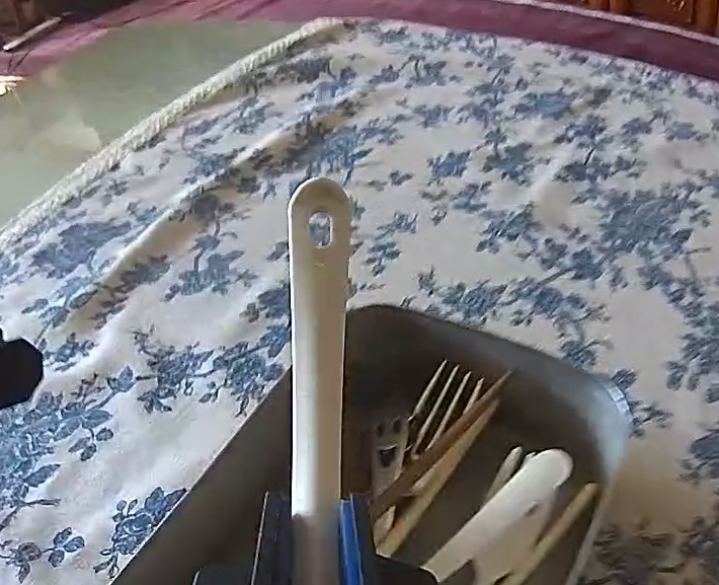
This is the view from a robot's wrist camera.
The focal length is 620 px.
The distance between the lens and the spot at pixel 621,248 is 349mm.
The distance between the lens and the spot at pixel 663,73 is 551mm.
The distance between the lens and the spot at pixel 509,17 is 1053mm.
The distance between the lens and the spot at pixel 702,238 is 353mm.
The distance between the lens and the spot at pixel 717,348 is 287mm.
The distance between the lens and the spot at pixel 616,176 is 409mm.
